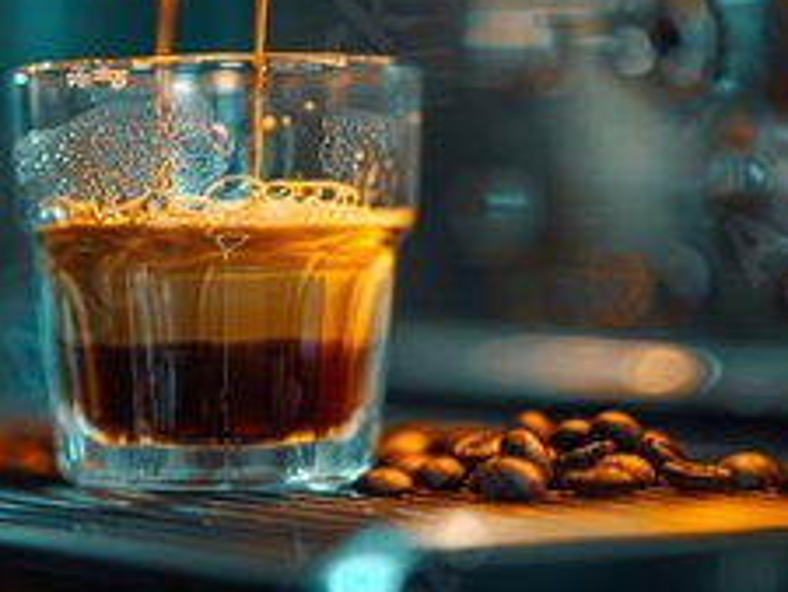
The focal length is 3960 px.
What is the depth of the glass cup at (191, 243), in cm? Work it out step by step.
Edge pixels: (215, 54), (215, 489)
Real size ≈ 6.8 cm
Size in pixels = 489 - 54 = 435 px
Depth = focal length * real size / size in pixels = 3960 * 6.8 / 435 = 61.9 cm
